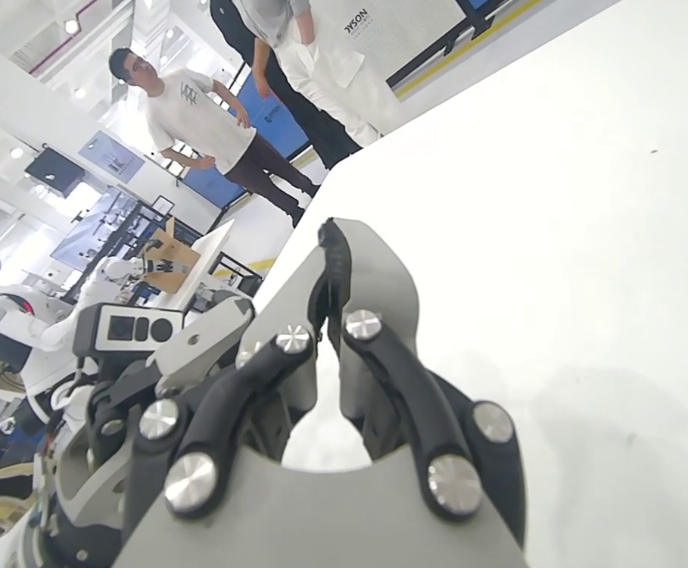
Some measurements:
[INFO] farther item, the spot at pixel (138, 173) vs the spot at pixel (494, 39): the spot at pixel (138, 173)
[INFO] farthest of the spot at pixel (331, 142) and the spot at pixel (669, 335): the spot at pixel (331, 142)
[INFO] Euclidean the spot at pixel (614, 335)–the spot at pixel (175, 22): 6.00 m
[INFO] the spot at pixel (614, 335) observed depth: 0.19 m
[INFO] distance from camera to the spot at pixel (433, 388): 0.08 m
